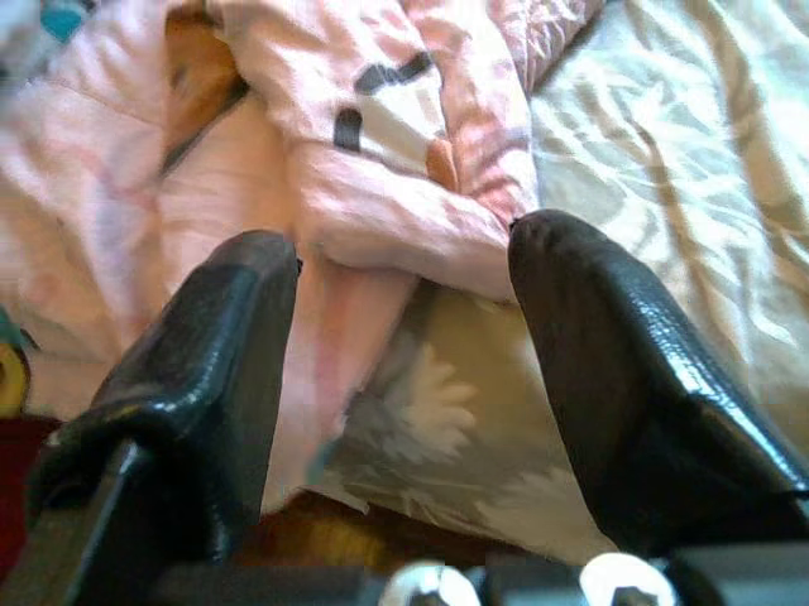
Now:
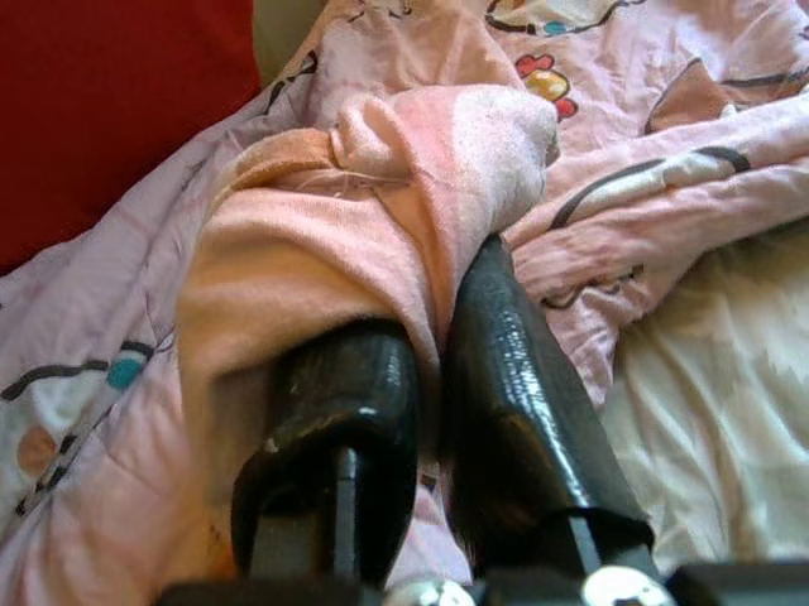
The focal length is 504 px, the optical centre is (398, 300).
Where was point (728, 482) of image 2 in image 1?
[729, 66]
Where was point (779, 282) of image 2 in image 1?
out of view
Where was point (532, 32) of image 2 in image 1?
out of view
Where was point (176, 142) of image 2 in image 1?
out of view
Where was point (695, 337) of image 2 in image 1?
out of view
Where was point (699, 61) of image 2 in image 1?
out of view
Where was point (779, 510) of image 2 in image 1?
[779, 81]
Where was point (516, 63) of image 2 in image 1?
out of view
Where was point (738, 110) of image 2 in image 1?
out of view
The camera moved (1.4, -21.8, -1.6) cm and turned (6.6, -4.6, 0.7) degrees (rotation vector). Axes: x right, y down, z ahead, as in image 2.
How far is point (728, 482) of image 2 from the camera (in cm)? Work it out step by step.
In image 1: (729, 66)
Lens distortion: small
Corrected for the turn = (729, 66) rotated by (-6.6, 4.6, -0.7) degrees = (770, 118)
Parallax in y = 118 - 482 = -364 px
Pixels from centre = 118 - 300 = -182 px
Depth = (focal length * move down - pixels from centre * move ahead) / parallax = (504 * (-21.8) - (-182) * (-1.6)) / (-364) = (-10987.2 - 291.2) / (-364) = -11278.4 / (-364) = 31.0 cm
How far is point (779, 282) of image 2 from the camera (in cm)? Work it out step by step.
In image 1: out of view, so can't triangulate
Estimated depth ≈ 37.1 cm
